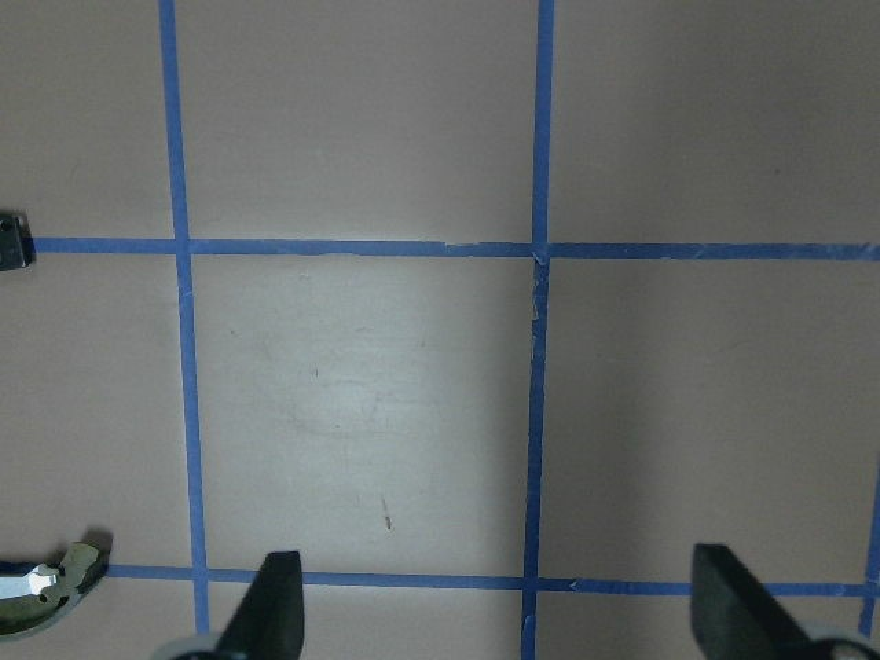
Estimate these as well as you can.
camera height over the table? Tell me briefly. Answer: The camera is 427 millimeters above the table.
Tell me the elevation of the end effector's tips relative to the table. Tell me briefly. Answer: The fingertips are 279 millimeters off the table.
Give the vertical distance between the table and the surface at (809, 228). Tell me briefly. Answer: Relative to the table, the height of the surface at (809, 228) is 0 millimeters.
